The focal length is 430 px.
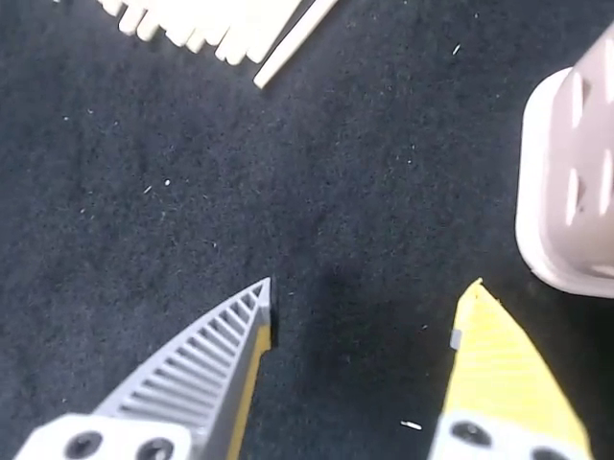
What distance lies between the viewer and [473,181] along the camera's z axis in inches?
6.06

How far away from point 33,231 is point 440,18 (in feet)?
0.585

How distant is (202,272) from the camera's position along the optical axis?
16.2 cm

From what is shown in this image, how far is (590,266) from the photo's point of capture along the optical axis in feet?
0.394

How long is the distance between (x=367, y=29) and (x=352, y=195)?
0.065 m

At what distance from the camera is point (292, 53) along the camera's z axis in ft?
0.551

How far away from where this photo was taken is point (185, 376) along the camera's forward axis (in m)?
0.094

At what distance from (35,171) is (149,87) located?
2.26 inches

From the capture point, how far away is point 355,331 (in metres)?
0.152

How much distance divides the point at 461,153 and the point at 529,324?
6.3cm

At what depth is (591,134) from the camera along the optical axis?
110 millimetres

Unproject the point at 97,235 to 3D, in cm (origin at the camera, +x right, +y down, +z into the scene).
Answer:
(-8.1, 0.2, 16.9)

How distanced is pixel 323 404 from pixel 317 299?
36 millimetres

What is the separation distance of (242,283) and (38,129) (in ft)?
0.352

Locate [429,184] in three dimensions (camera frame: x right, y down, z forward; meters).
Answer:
(0.044, -0.016, 0.156)

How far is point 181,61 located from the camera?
17.5 cm

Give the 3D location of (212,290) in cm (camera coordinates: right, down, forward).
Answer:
(-3.5, 2.3, 16.0)

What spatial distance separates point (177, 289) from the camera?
16.2 cm
